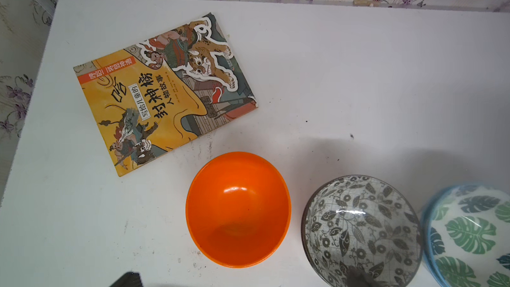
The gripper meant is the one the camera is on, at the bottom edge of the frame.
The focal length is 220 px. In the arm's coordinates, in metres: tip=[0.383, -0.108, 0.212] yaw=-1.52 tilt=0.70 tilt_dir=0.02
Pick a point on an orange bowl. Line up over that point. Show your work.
Orange bowl: at (239, 202)
Where the gripper would land: (241, 238)
Gap right in the picture ≈ -0.003 m
Gap up in the picture ≈ 0.040 m
Picture right, in the arm's axes = (cos(yaw), sin(yaw)) = (cos(-1.52), sin(-1.52)) = (0.051, -0.999)
Picture up, in the arm's axes = (-sin(yaw), cos(yaw)) = (0.999, 0.051)
Move = gap right * picture right + gap up * picture up = -0.003 * (0.051, -0.999) + 0.040 * (0.999, 0.051) = (0.040, 0.005) m
Target = tip + move = (0.383, -0.108) + (0.040, 0.005) = (0.423, -0.103) m
Distance to move = sqrt(0.040^2 + 0.005^2) = 0.040 m
Lined up already (within 0.02 m)? 0.040 >= 0.02, so no
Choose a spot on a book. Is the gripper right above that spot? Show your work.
Book: at (164, 90)
Where the gripper would land: (241, 238)
Gap right in the picture ≈ -0.118 m
Gap up in the picture ≈ 0.201 m
Picture right, in the arm's axes = (cos(yaw), sin(yaw)) = (cos(-1.52), sin(-1.52)) = (0.051, -0.999)
Picture up, in the arm's axes = (-sin(yaw), cos(yaw)) = (0.999, 0.051)
Move = gap right * picture right + gap up * picture up = -0.118 * (0.051, -0.999) + 0.201 * (0.999, 0.051) = (0.195, 0.128) m
Target = tip + move = (0.383, -0.108) + (0.195, 0.128) = (0.578, 0.020) m
Distance to move = sqrt(0.195^2 + 0.128^2) = 0.233 m
Lined up (within 0.02 m)? 0.233 >= 0.02, so no
